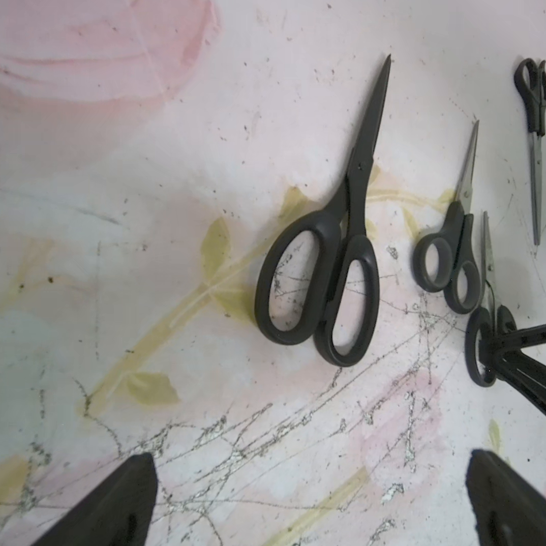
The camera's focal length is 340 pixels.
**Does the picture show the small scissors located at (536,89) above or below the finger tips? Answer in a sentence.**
In the picture, the small scissors located at (536,89) is above the finger tips.

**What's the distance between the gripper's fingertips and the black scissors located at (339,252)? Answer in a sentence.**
Distance from the claw tips to the black scissors located at (339,252) is estimated at 106 mm.

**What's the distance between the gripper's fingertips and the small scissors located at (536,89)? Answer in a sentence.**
Distance from the claw tips to the small scissors located at (536,89) is estimated at 352 mm.

